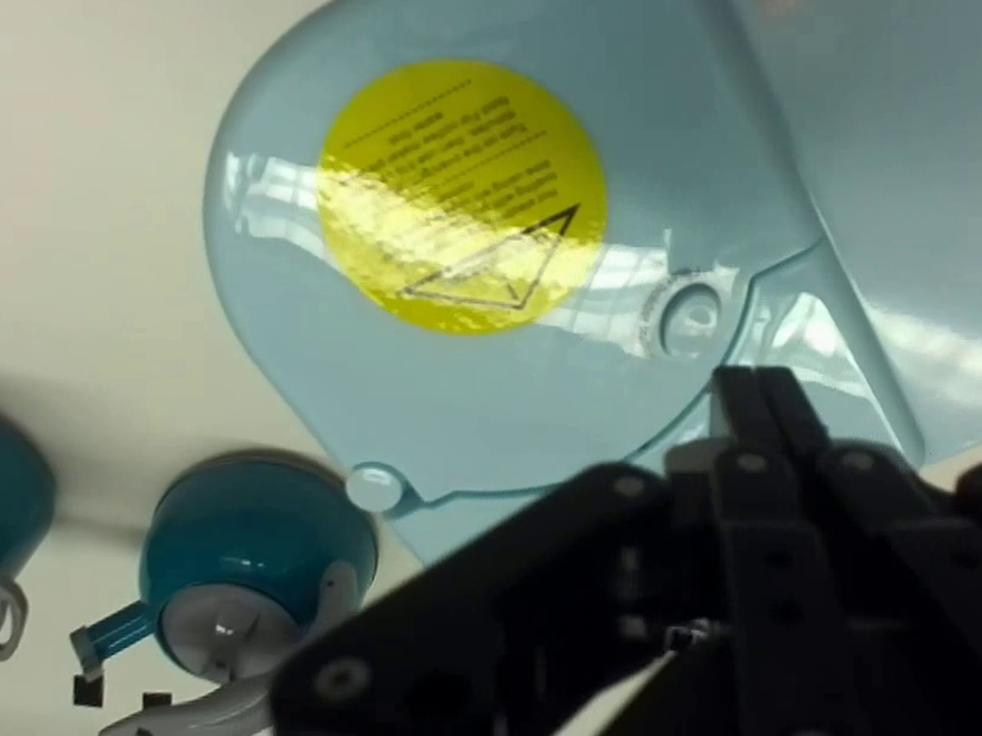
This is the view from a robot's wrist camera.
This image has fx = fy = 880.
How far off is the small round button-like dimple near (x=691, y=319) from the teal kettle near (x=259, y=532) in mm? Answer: 321 mm.
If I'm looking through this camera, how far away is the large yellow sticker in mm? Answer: 195 mm.
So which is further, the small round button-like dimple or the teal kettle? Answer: The teal kettle.
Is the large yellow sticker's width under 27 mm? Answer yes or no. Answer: No.
